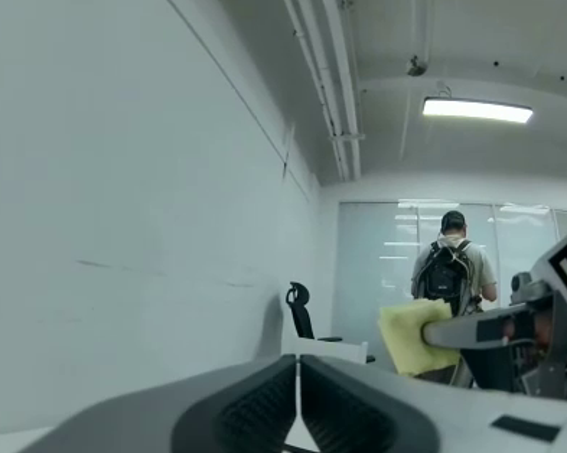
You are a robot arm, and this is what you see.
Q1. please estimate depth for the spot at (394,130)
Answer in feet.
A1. 10.3

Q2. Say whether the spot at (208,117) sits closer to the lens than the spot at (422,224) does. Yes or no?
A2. yes

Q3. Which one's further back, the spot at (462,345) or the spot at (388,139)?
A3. spot at (388,139)

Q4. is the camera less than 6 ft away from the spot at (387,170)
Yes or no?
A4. no

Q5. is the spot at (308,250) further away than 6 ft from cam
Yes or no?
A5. yes

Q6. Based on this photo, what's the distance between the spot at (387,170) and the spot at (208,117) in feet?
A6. 9.0

